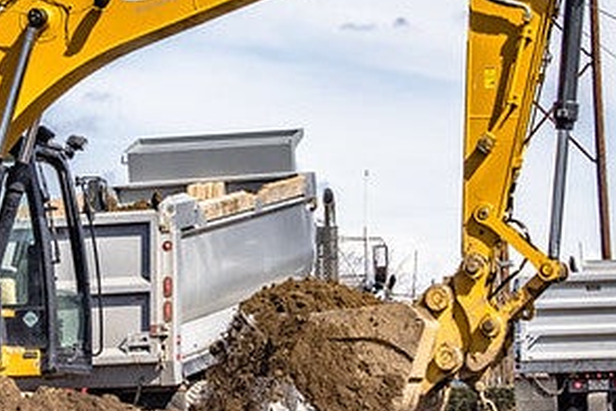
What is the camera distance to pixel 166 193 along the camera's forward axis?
18.8 metres

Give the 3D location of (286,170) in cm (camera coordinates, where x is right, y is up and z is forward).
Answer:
(-22, 35, 1941)

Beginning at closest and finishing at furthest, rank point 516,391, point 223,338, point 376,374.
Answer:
1. point 376,374
2. point 223,338
3. point 516,391

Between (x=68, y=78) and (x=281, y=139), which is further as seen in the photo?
(x=281, y=139)

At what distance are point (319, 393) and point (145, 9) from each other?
2883 mm

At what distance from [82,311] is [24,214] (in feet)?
3.40

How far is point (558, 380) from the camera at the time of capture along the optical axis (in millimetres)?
24698

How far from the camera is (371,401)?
12.3 meters

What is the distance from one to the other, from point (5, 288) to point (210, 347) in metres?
3.28

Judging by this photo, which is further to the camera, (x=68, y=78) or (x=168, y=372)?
(x=168, y=372)

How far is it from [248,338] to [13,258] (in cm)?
190

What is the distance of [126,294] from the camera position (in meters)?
16.5

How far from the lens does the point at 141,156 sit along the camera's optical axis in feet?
63.4

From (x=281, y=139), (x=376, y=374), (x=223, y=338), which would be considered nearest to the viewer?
(x=376, y=374)

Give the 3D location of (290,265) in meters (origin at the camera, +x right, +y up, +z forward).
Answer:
(-0.18, -0.59, 19.20)

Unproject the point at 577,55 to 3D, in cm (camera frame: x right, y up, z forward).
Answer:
(176, 98, 1274)

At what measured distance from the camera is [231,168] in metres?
19.2

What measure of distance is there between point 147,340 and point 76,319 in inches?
79.5

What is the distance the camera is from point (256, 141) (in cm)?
1945

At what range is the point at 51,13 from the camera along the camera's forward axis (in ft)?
43.1

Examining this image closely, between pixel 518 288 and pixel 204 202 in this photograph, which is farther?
pixel 204 202

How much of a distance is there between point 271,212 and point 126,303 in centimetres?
259

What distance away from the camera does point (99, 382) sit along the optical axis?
1654cm
